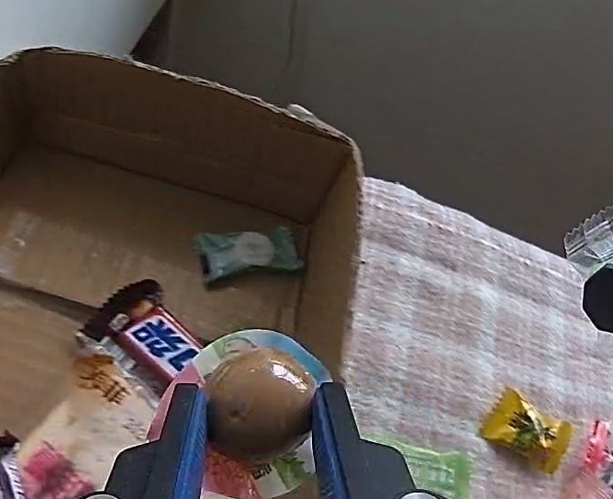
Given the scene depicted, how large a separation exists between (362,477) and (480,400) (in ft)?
0.63

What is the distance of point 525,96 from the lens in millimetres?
685

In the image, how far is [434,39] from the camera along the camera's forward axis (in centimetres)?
64.5

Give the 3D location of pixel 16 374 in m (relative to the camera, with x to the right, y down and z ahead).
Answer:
(-0.116, 0.050, 0.202)

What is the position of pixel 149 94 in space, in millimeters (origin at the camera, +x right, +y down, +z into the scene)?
(-68, -68, 235)

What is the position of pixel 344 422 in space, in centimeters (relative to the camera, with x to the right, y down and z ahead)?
(0.8, 3.3, 10.5)

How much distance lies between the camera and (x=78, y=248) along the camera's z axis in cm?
23.5

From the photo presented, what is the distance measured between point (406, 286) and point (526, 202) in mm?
635

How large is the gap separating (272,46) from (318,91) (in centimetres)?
9.0

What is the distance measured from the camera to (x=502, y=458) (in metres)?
0.25

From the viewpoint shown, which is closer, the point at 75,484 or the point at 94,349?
the point at 75,484

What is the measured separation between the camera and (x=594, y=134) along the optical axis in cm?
70.7

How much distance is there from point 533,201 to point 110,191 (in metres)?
0.73

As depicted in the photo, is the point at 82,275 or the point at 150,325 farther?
the point at 82,275

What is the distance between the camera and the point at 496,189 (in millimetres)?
826

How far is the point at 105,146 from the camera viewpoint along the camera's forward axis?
0.854 ft

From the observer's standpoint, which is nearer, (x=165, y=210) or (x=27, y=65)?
(x=27, y=65)

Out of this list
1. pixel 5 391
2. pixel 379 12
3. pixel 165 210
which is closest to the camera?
pixel 5 391

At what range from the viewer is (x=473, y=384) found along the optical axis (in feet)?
0.86

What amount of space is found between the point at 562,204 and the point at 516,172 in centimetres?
10.7

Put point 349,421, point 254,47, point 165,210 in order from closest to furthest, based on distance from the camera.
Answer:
point 349,421 < point 165,210 < point 254,47

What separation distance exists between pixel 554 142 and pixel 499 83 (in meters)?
0.13

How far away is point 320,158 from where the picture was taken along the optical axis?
9.67 inches
